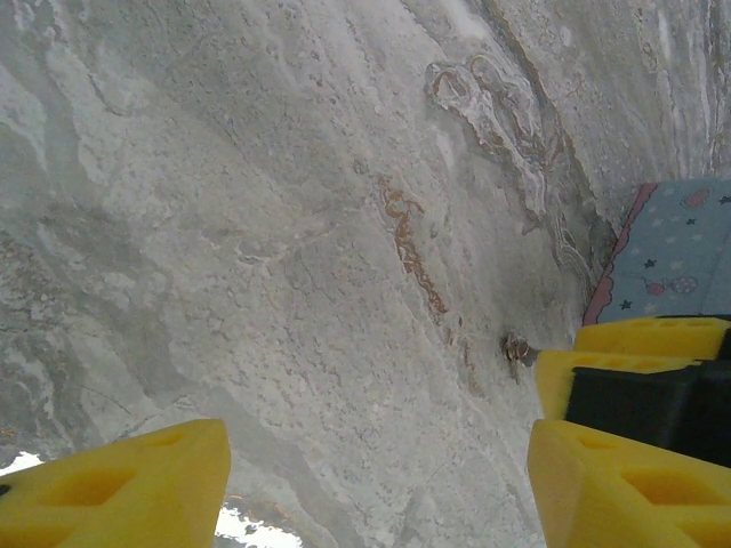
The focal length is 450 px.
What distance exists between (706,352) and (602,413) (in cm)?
6.2

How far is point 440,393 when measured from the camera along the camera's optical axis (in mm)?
217

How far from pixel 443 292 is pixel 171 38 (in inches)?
5.84

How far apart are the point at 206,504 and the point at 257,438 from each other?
8.8 cm

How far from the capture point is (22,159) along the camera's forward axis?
12.5cm

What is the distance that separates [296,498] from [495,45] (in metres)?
0.228

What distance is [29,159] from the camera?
12.6 cm

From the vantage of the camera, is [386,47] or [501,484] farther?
[501,484]

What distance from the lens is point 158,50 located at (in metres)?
0.141

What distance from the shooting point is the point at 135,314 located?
14.3 centimetres

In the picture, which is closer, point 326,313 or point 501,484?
point 326,313

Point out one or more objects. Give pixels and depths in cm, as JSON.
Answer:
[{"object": "keys", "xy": [516, 348], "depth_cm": 24.5}, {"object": "light-blue cartoon-printed tin", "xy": [674, 251], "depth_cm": 26.0}]

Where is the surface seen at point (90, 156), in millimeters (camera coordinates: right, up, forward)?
(-84, 35, 134)

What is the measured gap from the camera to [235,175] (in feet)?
0.516

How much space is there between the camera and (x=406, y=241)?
19.9 centimetres

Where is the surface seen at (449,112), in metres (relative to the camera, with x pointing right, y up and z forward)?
(0.036, 0.076, 0.208)

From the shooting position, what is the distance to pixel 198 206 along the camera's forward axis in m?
0.151

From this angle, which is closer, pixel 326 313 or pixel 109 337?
pixel 109 337
